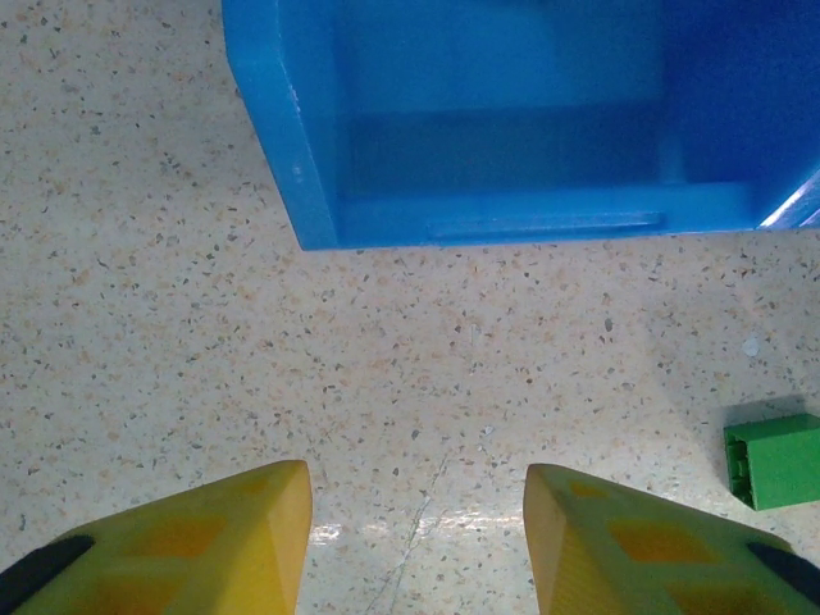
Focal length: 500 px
Relative to the hand, does the green lego fall on the left or right?
A: right B: left
Answer: A
how far do the fingers have to go forward to get to the green lego
A: 1.8 in B: 12.4 in C: 6.6 in D: 3.5 in
Answer: D
